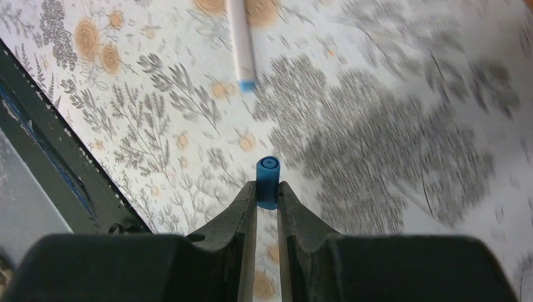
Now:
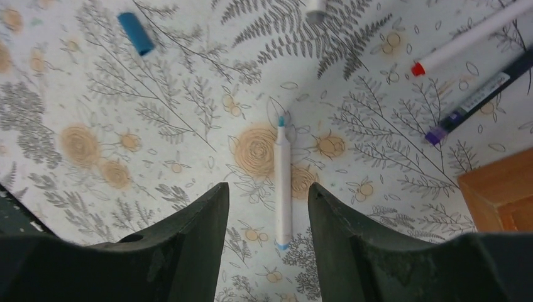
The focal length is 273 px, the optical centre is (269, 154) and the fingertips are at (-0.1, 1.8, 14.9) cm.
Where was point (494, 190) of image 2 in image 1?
out of view
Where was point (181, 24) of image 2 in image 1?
out of view
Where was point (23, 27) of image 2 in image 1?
out of view
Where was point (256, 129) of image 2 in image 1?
out of view
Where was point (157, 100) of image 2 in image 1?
out of view
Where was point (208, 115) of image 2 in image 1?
out of view
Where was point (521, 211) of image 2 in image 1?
out of view
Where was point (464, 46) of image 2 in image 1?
out of view
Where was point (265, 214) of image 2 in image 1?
[228, 58]
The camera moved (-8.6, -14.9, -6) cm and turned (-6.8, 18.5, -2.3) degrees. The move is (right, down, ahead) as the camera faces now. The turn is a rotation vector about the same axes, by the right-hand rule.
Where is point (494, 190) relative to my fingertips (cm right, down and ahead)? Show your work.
Match in image 1: out of view, so can't triangulate
Depth ≈ 16.5 cm
Right of the camera ≈ 13.8 cm
Down from the camera ≈ 2.2 cm
Offset = (right, down, depth) − fingertips = (13.8, 2.2, 16.5) − (-0.1, 1.8, 14.9) = (13.9, 0.4, 1.6) cm
Between the fingers? no
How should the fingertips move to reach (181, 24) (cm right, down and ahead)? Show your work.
Match in image 1: out of view, so can't triangulate
Depth ≈ 20.3 cm
Right of the camera = (x − centre x) × depth ÷ focal length = (181 − 269) × 20.3 ÷ 273 = -6.5 cm
Down from the camera = (y − centre y) × depth ÷ focal length = (24 − 154) × 20.3 ÷ 273 = -9.7 cm
Offset = (right, down, depth) − fingertips = (-6.5, -9.7, 20.3) − (-0.1, 1.8, 14.9) = (-6.4, -11.5, 5.4) cm
Between the fingers? no
